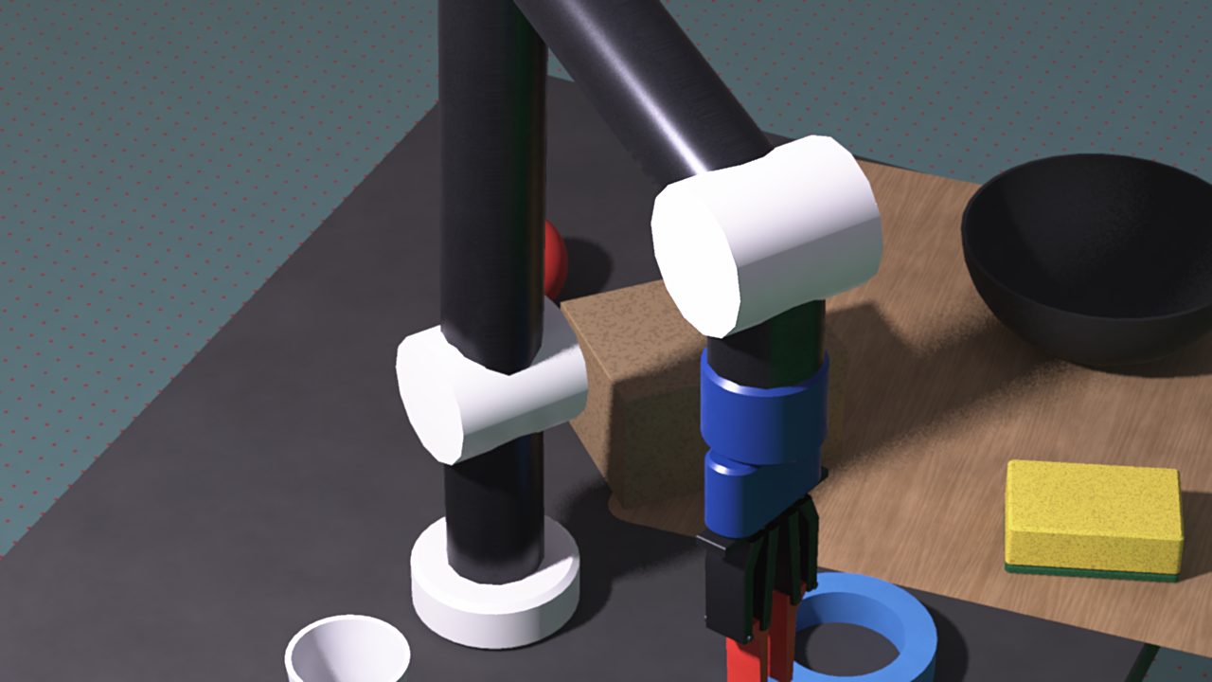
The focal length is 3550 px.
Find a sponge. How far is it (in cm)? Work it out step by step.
Position in the image: (1093, 521)
Edges: (1004, 516), (1183, 526)
Span in pixels = √((1183 − 1004)² + (526 − 516)²) = 179 px
Real span ≈ 10.8 cm
Distance from the camera = focal length × real span ÷ span in pixels = 3550 × 10.8 ÷ 179 = 214.2 cm
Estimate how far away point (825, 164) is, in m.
1.712
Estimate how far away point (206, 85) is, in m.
4.217
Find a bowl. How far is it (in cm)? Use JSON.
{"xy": [1095, 256], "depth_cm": 242.9}
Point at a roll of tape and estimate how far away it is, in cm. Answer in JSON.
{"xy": [876, 615], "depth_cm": 212.8}
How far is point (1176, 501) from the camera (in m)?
2.178
